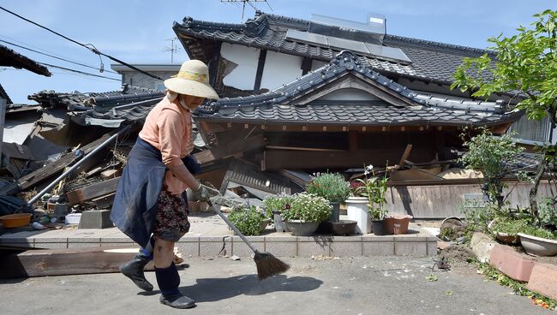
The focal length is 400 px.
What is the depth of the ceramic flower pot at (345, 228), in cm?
525.8
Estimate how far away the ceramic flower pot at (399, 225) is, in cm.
538.7
